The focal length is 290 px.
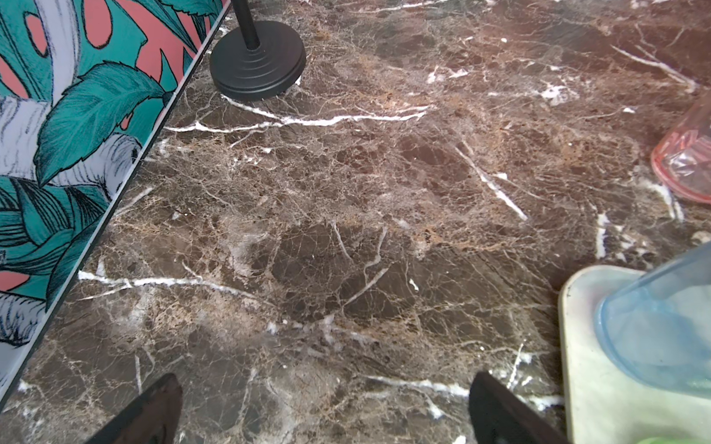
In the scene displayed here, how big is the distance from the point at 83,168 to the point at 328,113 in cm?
26.6

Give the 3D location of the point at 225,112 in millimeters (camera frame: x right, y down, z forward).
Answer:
(-147, -114, 314)

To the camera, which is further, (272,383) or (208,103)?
(208,103)

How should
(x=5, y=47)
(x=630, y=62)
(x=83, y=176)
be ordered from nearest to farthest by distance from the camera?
(x=5, y=47)
(x=83, y=176)
(x=630, y=62)

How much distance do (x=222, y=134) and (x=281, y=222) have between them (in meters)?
0.123

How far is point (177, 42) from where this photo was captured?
382mm

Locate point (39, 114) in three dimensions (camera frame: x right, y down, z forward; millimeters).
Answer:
(-283, -90, 231)

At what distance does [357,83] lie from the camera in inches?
12.97

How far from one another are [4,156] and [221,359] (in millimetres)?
242

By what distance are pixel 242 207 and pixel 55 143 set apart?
0.622 feet

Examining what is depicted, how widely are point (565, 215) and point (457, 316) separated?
124 mm

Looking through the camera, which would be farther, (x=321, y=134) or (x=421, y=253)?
(x=321, y=134)

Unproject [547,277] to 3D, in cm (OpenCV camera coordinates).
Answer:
(14.4, 4.0, 24.2)

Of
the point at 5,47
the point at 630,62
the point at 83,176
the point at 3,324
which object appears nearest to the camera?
the point at 5,47

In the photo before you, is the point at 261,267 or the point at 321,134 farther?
the point at 321,134

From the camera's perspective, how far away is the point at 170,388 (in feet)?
0.275

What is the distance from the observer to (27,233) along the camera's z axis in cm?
23.8

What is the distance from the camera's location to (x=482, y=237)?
10.06 inches

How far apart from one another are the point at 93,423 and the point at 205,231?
0.500 feet

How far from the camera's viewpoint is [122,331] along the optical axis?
21.9 centimetres

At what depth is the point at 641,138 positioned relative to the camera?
0.296 metres

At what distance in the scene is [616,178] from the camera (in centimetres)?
27.9

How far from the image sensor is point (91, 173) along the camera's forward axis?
290mm
